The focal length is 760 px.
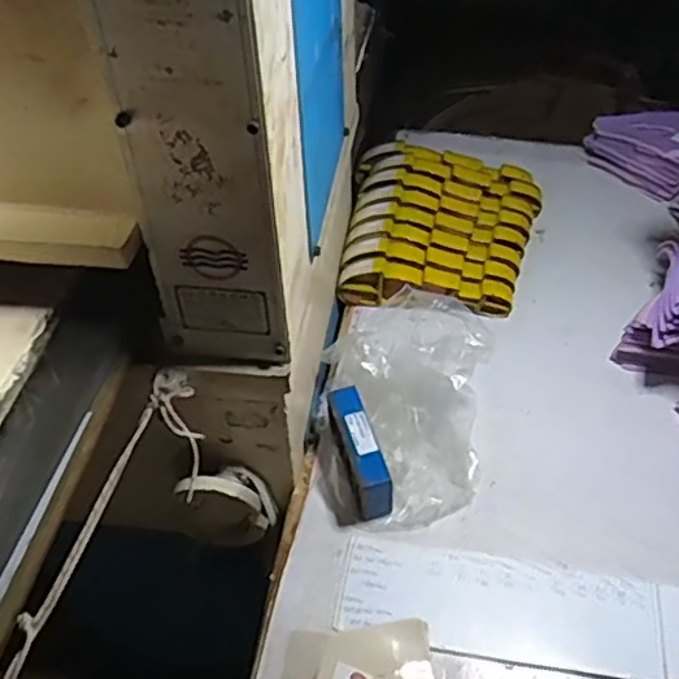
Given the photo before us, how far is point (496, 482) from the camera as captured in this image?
2.582 feet

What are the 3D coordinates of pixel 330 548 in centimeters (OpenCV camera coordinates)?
(-0.8, 20.0, 74.1)

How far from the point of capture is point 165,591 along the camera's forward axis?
3.410 ft

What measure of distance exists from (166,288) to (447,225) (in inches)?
19.51

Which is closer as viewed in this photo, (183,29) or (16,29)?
(183,29)

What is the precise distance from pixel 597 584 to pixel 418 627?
197mm

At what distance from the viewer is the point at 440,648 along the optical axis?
669 millimetres

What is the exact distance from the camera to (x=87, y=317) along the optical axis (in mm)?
649

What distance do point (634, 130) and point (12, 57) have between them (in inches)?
35.89

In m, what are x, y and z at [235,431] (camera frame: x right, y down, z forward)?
(-0.099, 0.088, 0.737)

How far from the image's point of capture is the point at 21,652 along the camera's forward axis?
524 millimetres

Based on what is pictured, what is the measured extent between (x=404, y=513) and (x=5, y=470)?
386mm

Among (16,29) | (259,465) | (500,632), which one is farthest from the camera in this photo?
(259,465)

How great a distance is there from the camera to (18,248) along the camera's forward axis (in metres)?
0.584

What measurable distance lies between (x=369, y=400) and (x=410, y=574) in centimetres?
20.3

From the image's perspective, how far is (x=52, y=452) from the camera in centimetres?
56.7

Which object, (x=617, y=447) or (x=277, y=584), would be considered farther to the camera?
(x=617, y=447)

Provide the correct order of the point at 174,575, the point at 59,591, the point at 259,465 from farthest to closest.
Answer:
the point at 174,575 > the point at 259,465 > the point at 59,591

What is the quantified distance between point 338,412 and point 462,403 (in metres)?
0.134

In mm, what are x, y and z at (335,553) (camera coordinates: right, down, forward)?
(-3, 204, 738)

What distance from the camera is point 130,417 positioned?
2.108ft

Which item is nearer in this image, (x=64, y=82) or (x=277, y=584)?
(x=64, y=82)

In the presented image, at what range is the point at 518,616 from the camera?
689 millimetres
